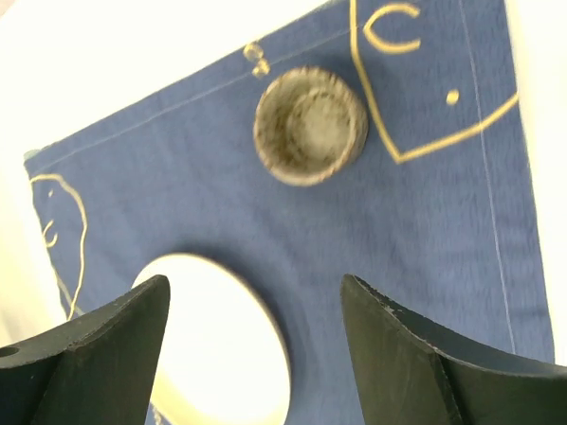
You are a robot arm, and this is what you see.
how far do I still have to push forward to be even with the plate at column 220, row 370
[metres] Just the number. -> 0.050
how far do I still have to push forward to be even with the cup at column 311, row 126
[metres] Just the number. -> 0.150
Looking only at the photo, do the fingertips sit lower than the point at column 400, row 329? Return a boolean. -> False
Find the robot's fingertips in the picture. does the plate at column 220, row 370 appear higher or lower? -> Lower
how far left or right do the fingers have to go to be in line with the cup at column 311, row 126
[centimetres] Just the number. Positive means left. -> -3.9
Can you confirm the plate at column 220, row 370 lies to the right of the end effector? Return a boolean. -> False
